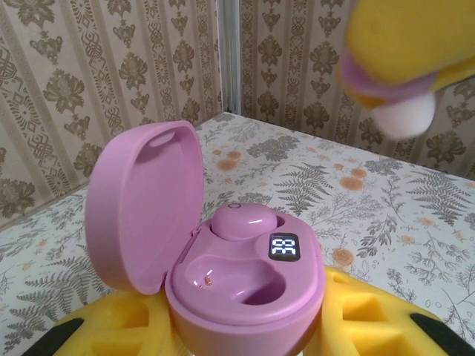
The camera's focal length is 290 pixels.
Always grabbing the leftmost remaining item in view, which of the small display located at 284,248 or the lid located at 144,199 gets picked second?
the small display
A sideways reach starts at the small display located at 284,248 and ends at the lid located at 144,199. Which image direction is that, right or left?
left
